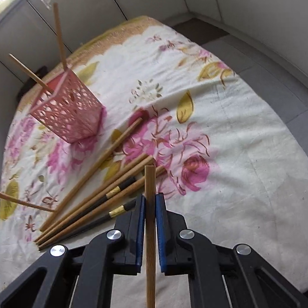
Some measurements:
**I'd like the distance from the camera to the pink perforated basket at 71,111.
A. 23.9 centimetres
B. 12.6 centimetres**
A.

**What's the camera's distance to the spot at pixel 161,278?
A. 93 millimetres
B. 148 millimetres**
B.

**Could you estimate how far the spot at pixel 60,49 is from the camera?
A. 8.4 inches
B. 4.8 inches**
A.

